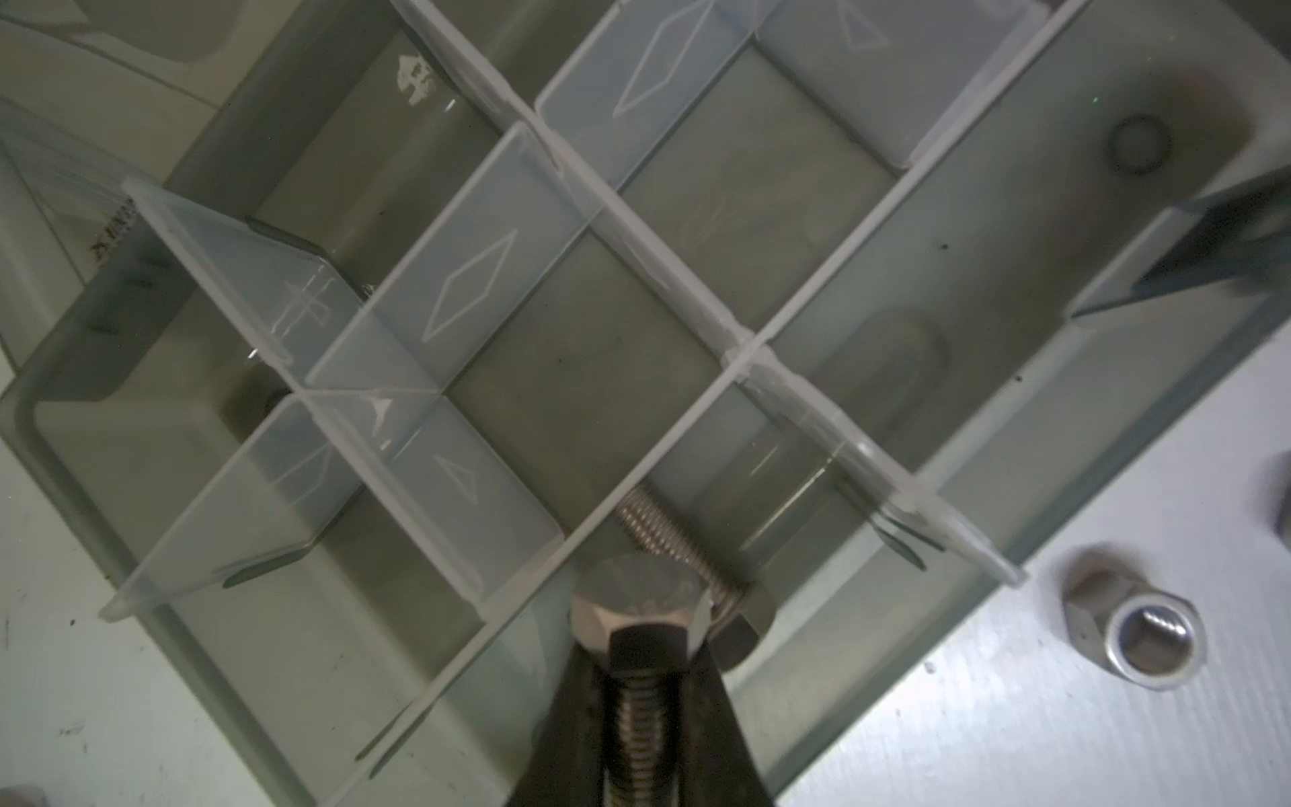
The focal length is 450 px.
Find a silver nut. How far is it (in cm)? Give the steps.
Location: (1136, 629)
Endpoints: (1114, 673), (1153, 588)
Apparent span = √((1153 − 1114)² + (673 − 588)²) = 94 px
True span ≈ 2.3 cm
Distance from the camera = focal length × true span ÷ apparent span = 450 × 2.3 ÷ 94 = 11.0 cm
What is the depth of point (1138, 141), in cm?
12.4
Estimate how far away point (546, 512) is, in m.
0.144
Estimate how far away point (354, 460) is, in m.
0.093
